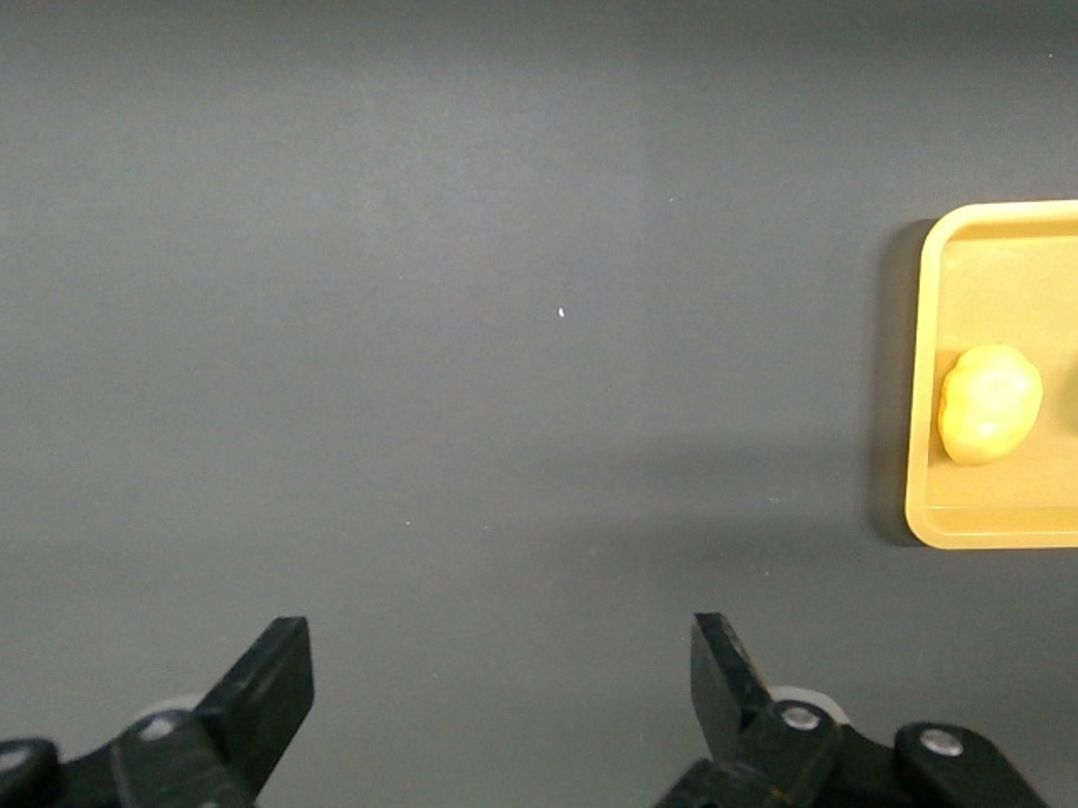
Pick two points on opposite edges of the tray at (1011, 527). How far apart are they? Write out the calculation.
Actual span ~ 26.2 cm
Edges: (992, 204), (992, 547)
Apparent span = 547 - 204 = 343 px
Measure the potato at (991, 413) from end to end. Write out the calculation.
Actual span ~ 8.7 cm
Edges: (991, 345), (991, 462)
Apparent span = 462 - 345 = 117 px
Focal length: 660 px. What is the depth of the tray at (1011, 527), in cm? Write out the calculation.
Depth = focal length * actual span / apparent span = 660 * 26.2 / 343 = 50.4 cm
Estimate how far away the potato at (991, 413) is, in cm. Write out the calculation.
Depth = focal length * actual span / apparent span = 660 * 8.7 / 117 = 49.1 cm
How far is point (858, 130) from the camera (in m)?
0.485
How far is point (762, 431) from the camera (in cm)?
52.8
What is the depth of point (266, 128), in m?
0.504
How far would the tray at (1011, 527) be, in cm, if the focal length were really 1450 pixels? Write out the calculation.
Depth = focal length * actual span / apparent span = 1450 * 26.2 / 343 = 110.8 cm
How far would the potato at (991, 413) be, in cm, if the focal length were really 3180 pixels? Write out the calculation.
Depth = focal length * actual span / apparent span = 3180 * 8.7 / 117 = 236.5 cm
